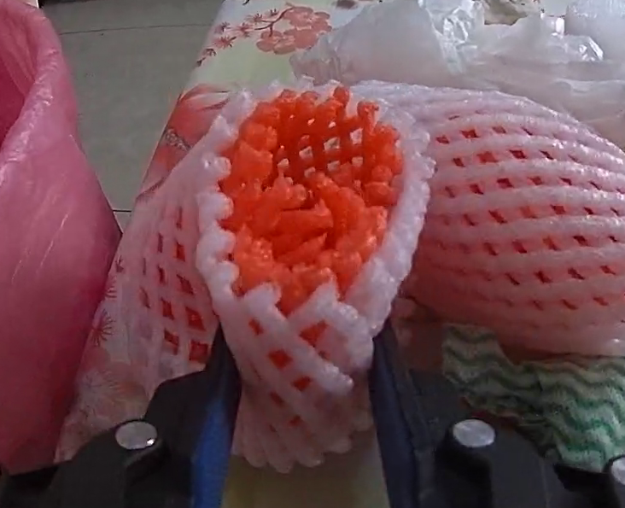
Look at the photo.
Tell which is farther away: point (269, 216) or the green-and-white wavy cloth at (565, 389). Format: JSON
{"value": "green-and-white wavy cloth at (565, 389)"}

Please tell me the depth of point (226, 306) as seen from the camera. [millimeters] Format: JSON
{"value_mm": 94}

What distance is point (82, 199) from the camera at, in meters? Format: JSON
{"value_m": 0.17}

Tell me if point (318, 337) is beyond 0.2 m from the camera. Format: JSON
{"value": false}

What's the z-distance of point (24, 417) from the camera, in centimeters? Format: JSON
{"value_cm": 14}

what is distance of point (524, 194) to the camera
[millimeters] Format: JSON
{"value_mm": 117}

